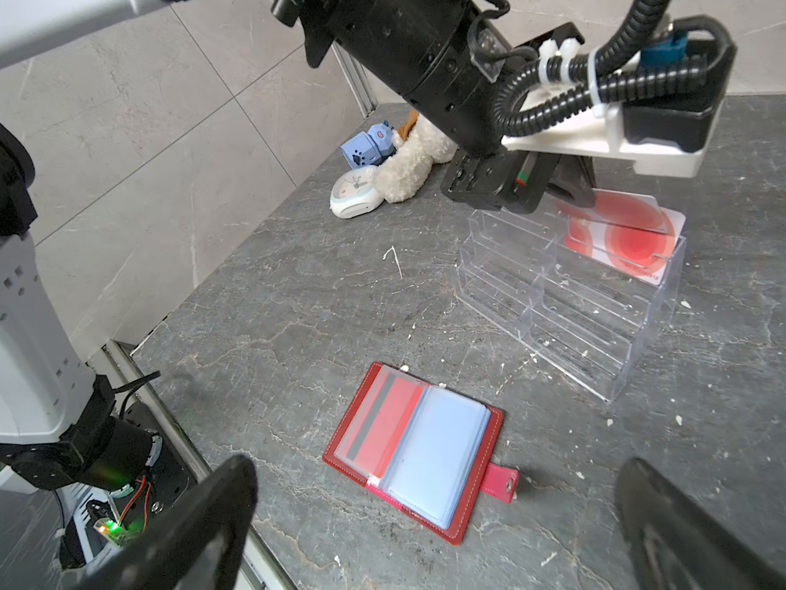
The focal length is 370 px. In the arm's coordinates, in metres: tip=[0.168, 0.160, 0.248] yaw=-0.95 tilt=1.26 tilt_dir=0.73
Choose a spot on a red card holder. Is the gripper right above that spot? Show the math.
Red card holder: pixel (499, 483)
Going straight down, the gripper lands at: (544, 585)
Offset right in the image ≈ -0.022 m
Offset up in the image ≈ 0.060 m
Image right, in the arm's axes = (cos(yaw), sin(yaw)) = (cos(-0.95), sin(-0.95)) = (0.582, -0.813)
Image up, in the arm's axes = (-sin(yaw), cos(yaw)) = (0.813, 0.582)
Move = offset right * image right + offset up * image up = -0.022 * (0.582, -0.813) + 0.060 * (0.813, 0.582) = (0.036, 0.053) m
Target = tip + move = (0.168, 0.160) + (0.036, 0.053) = (0.204, 0.213) m
Length of the move = sqrt(0.036^2 + 0.053^2) = 0.064 m
Lined up (within 0.02 m)? 0.064 >= 0.02, so no
